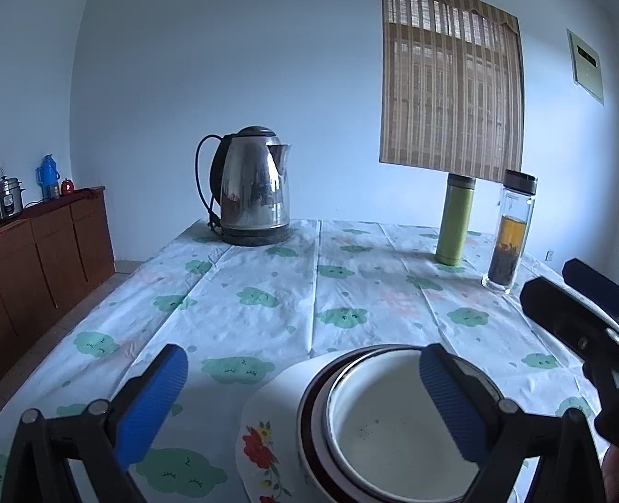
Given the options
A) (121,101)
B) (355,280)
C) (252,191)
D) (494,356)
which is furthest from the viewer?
(121,101)

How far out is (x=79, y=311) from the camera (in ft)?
4.915

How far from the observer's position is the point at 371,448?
0.144 meters

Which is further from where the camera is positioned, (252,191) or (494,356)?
(252,191)

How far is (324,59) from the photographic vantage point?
151.6 cm

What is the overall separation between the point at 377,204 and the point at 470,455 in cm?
187.8

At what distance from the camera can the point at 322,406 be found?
0.129m

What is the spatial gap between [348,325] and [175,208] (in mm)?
1923

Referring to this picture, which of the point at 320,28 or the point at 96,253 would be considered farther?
the point at 96,253

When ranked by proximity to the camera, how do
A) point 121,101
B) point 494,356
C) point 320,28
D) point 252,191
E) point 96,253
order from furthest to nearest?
point 96,253 → point 121,101 → point 320,28 → point 252,191 → point 494,356

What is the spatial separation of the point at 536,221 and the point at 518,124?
0.806m

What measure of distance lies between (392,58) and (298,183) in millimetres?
1107

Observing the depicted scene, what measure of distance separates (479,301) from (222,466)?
42.6 centimetres

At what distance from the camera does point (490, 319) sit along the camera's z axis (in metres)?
0.350

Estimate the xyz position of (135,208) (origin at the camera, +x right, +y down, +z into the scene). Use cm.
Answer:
(-136.2, -35.8, 191.5)

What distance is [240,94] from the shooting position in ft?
5.297

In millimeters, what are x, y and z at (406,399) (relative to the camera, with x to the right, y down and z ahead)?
(66, 98, 164)

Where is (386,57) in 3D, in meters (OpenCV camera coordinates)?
(0.512, -1.288, 1.514)

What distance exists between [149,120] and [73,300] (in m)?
1.438

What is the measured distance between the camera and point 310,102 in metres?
1.628

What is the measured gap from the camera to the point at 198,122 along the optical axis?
1684 millimetres

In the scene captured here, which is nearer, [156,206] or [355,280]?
[355,280]

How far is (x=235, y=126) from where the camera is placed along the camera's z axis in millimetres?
1694
